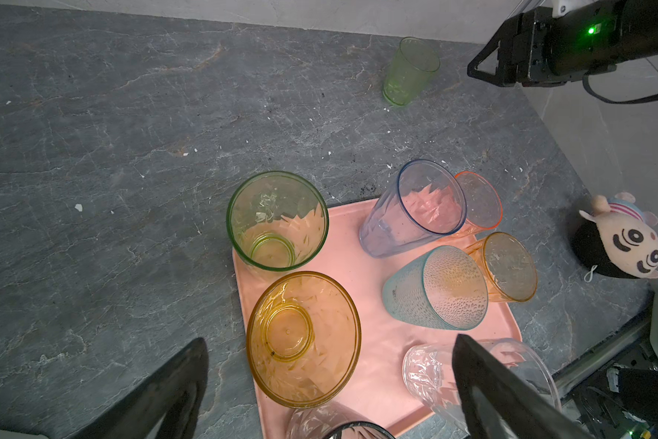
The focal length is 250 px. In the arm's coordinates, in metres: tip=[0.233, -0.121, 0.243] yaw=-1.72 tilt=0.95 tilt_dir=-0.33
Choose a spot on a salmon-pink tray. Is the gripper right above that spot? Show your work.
Salmon-pink tray: pixel (373, 394)
Spot straight below the gripper: (281, 347)
Offset right in the picture ~ 0.116 m
Offset up in the picture ~ -0.049 m
Picture right, in the arm's axes = (cos(yaw), sin(yaw)) = (cos(-1.72), sin(-1.72)) = (-0.149, -0.989)
Picture up, in the arm's axes = (-sin(yaw), cos(yaw)) = (0.989, -0.149)
Move = offset right * picture right + offset up * picture up = 0.116 * (-0.149, -0.989) + (-0.049) * (0.989, -0.149) = (-0.066, -0.107) m
Goal = tip + move = (0.233, -0.121) + (-0.066, -0.107) = (0.167, -0.228) m
Distance to move = sqrt((-0.066)**2 + (-0.107)**2) = 0.126 m
Lined up (within 0.02 m)? 0.126 >= 0.02, so no
